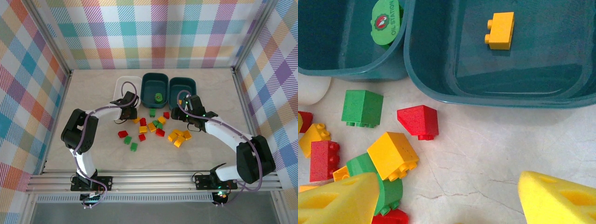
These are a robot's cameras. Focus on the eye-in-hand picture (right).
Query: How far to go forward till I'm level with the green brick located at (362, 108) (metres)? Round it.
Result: 0.12
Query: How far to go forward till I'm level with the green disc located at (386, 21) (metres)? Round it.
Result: 0.17
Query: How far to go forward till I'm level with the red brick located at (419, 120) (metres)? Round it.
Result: 0.09
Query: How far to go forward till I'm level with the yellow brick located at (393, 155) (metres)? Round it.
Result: 0.08
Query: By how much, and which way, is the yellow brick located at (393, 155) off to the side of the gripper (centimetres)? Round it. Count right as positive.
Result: -5
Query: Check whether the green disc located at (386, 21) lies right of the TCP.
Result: no
